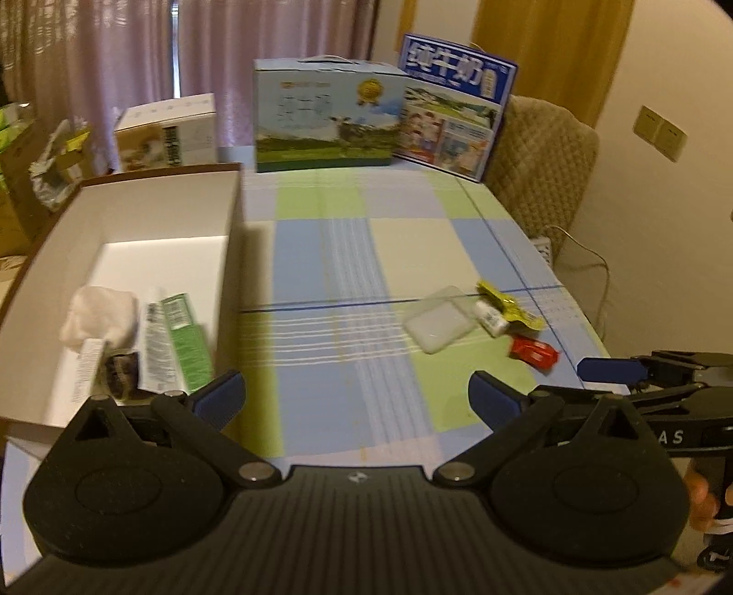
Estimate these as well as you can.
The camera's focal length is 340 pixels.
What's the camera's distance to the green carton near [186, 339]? 282 mm
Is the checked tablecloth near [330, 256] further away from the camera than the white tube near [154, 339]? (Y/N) Y
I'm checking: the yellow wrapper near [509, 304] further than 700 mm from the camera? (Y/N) N
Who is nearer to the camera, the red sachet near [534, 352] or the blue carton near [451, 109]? the red sachet
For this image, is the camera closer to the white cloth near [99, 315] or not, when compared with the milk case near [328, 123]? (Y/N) Y
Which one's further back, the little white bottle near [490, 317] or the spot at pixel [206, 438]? the little white bottle near [490, 317]
